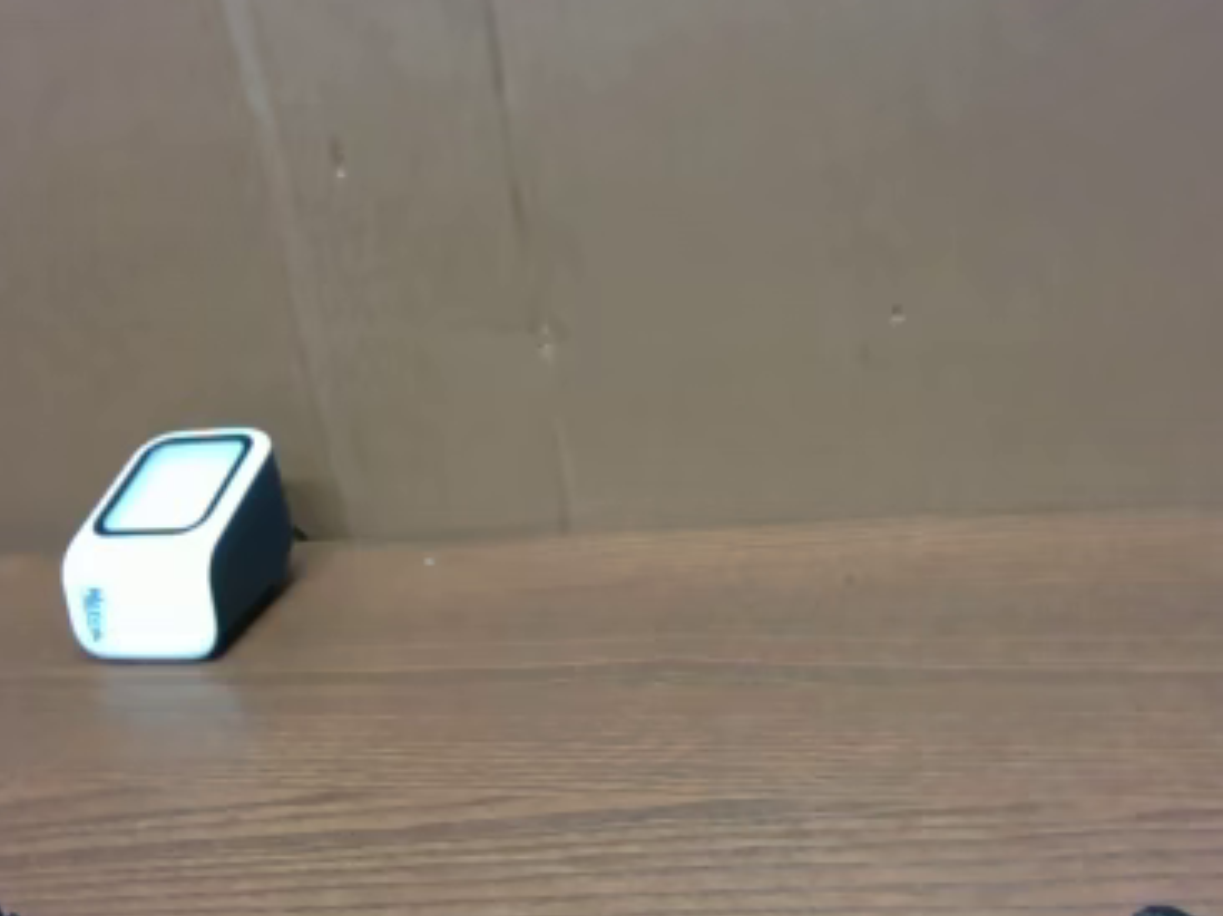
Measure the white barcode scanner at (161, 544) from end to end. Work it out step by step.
Real span ≈ 11.5 cm
Edges: (71, 544), (289, 544)
Apparent span = 289 - 71 = 218 px
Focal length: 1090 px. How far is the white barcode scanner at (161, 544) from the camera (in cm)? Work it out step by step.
Depth = focal length * real span / apparent span = 1090 * 11.5 / 218 = 57.5 cm
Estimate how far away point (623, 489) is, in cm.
65.1
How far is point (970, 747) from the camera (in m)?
0.419
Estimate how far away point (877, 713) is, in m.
0.448
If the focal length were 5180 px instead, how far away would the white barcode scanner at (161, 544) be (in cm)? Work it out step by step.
Depth = focal length * real span / apparent span = 5180 * 11.5 / 218 = 273.3 cm
